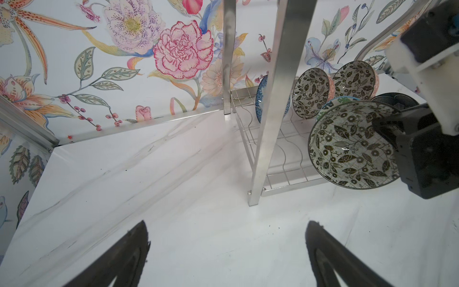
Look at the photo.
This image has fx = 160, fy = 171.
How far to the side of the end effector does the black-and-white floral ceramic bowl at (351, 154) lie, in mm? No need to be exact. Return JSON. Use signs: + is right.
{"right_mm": 191}
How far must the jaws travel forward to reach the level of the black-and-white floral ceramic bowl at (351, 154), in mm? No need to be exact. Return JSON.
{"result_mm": 145}
